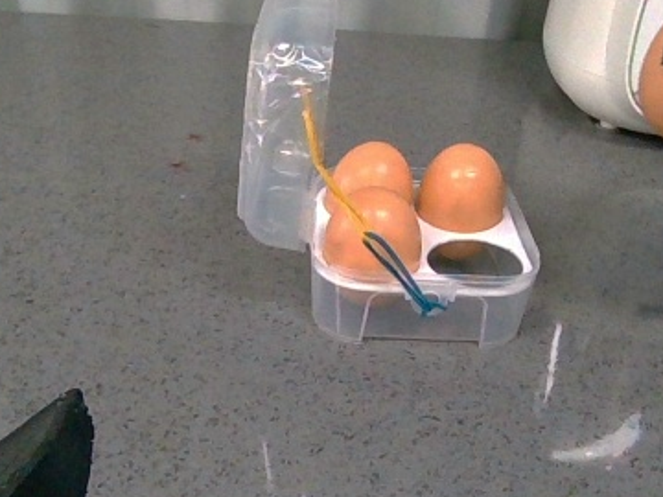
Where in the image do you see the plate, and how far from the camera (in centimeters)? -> The camera can't see the plate from here.
